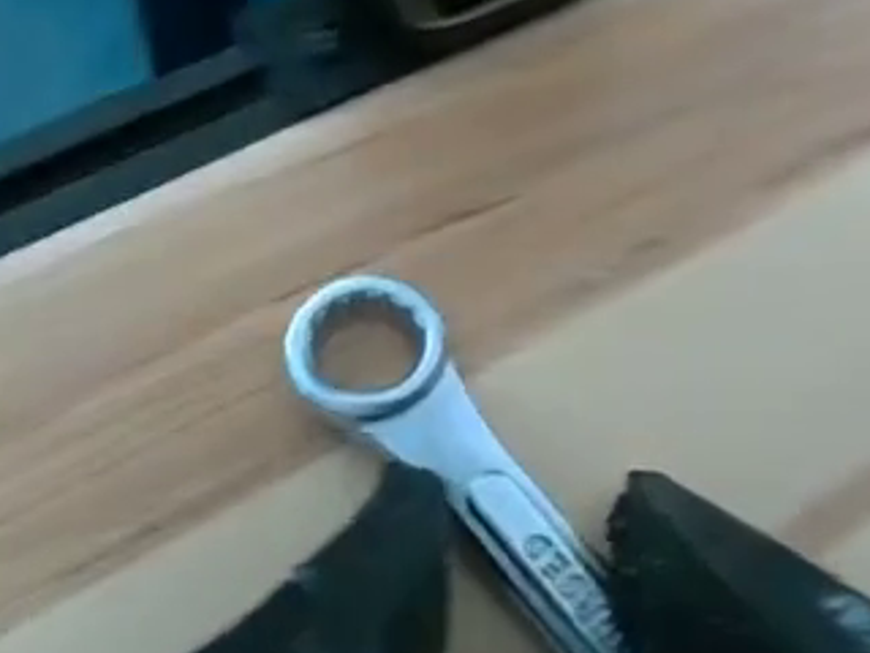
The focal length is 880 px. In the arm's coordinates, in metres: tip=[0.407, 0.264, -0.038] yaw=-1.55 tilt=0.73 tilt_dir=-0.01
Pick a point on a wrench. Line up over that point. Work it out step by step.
Wrench: at (471, 455)
Spot straight below the gripper: (537, 511)
Error right in the image ≈ -0.009 m
Error up in the image ≈ 0.004 m
Image right, in the arm's axes = (cos(yaw), sin(yaw)) = (cos(-1.55), sin(-1.55)) = (0.021, -1.000)
Image up, in the arm's axes = (-sin(yaw), cos(yaw)) = (1.000, 0.021)
Move = error right * image right + error up * image up = -0.009 * (0.021, -1.000) + 0.004 * (1.000, 0.021) = (0.004, 0.009) m
Goal = tip + move = (0.407, 0.264) + (0.004, 0.009) = (0.411, 0.273) m
Distance to move = sqrt(0.004^2 + 0.009^2) = 0.010 m
Lined up already (within 0.02 m)? 0.010 < 0.02, so yes
